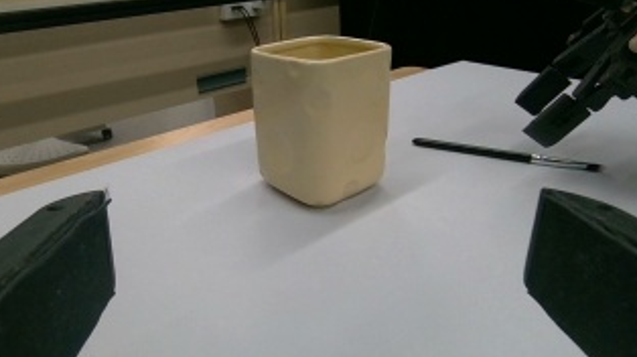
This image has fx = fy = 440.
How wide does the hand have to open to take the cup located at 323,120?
About 0.098 meters.
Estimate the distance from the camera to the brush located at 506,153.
It's about 0.383 meters away.
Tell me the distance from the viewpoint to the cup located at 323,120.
The camera is 0.289 meters from the cup located at 323,120.
